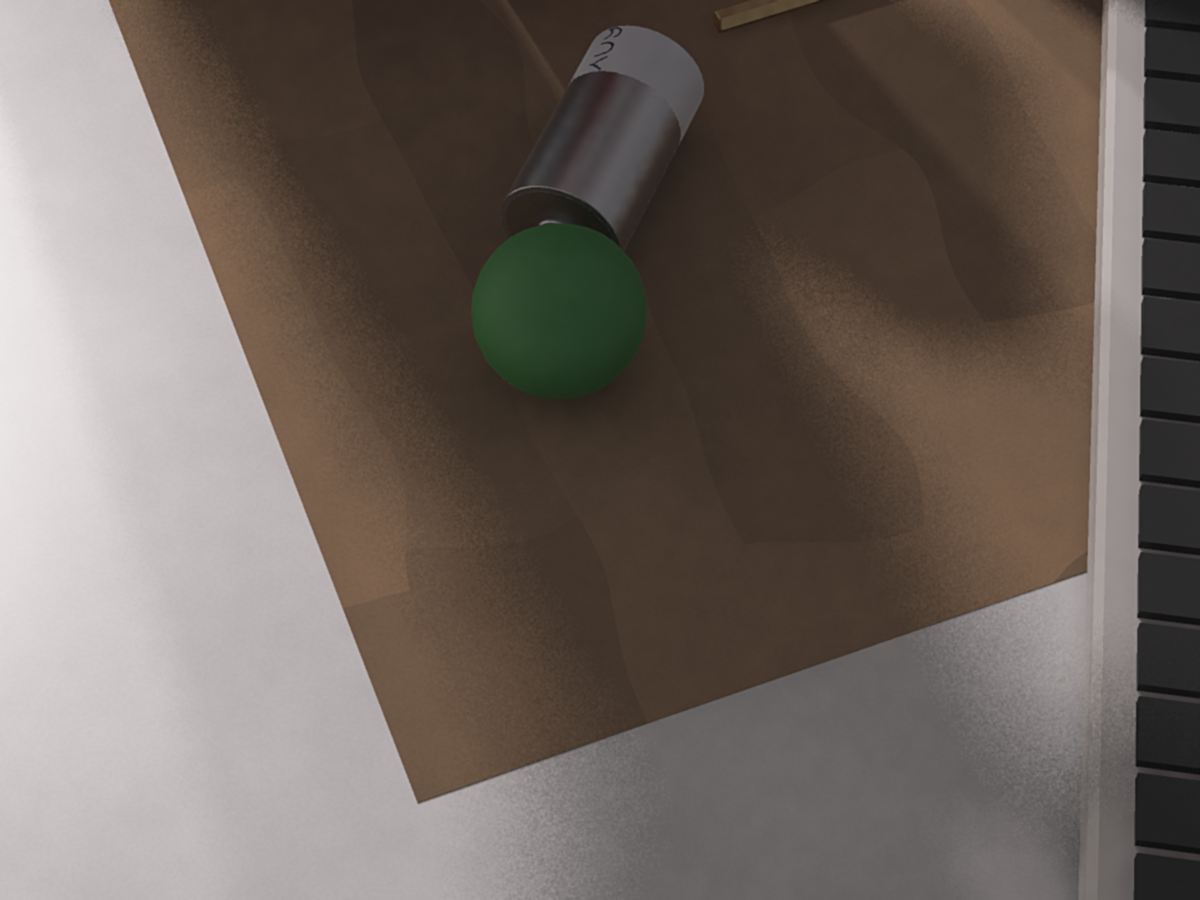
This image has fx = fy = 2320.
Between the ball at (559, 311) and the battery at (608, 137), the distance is 6 centimeters.
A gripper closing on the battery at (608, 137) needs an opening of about 3 centimeters.
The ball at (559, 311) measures 4 centimeters across.
